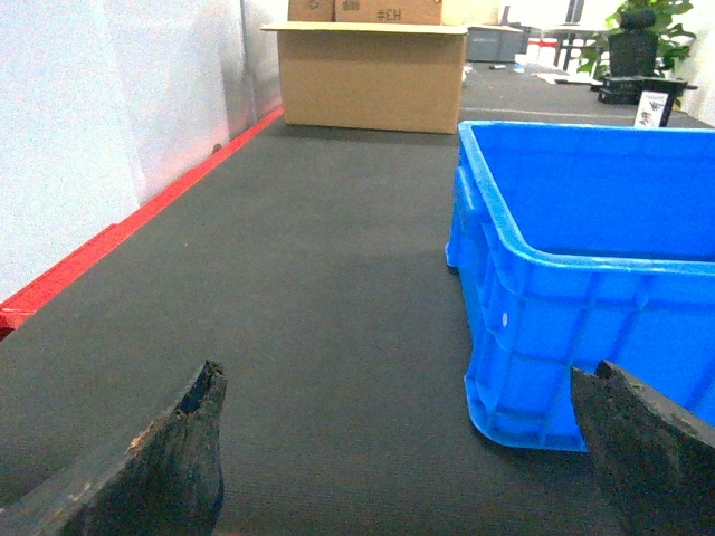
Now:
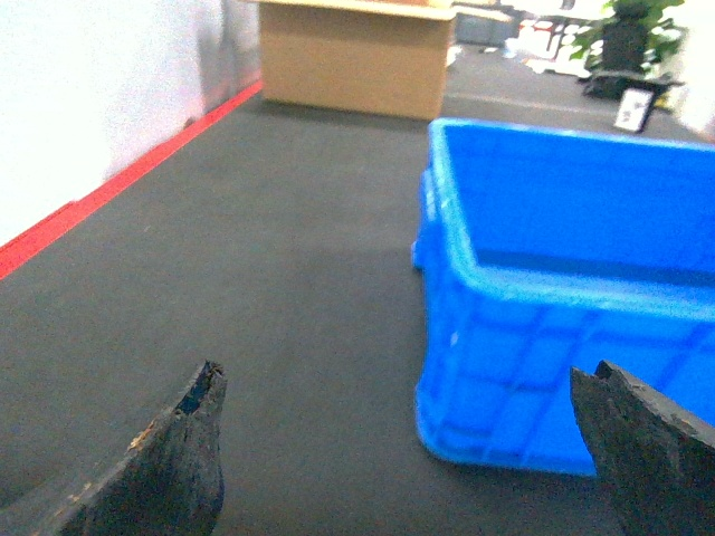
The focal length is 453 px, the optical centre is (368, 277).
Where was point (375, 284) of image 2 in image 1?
[412, 285]
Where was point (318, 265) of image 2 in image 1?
[354, 270]
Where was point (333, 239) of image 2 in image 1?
[366, 246]
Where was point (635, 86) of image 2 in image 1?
[650, 88]
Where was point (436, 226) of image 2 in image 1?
[478, 212]
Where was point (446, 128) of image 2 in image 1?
[473, 128]
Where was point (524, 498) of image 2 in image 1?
[584, 482]
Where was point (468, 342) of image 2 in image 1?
[521, 319]
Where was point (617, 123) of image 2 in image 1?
[636, 125]
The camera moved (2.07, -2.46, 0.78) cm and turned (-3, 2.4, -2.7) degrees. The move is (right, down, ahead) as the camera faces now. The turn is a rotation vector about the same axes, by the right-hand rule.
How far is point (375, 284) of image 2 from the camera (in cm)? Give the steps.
In image 1: (412, 285)
Lens distortion: small
With the camera's turn undone = (412, 285) rotated by (3, -2.4, 2.7) degrees = (393, 263)
Shift in y = 263 - 284 = -21 px
Pixels from centre = 263 - 277 = -14 px
Depth = (focal length × move down - pixels from centre × move ahead) / shift = (453 × (-2.46) - (-14) × 0.78) / (-21) = (-1114.38 - (-10.92)) / (-21) = -1103.46 / (-21) = 52.5 cm
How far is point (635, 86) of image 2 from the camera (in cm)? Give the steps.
In image 1: (650, 88)
Lens distortion: small
With the camera's turn undone = (650, 88) rotated by (3, -2.4, 2.7) degrees = (639, 78)
Shift in y = 78 - 86 = -8 px, too small to triangulate
Estimated depth ≈ 116.9 cm
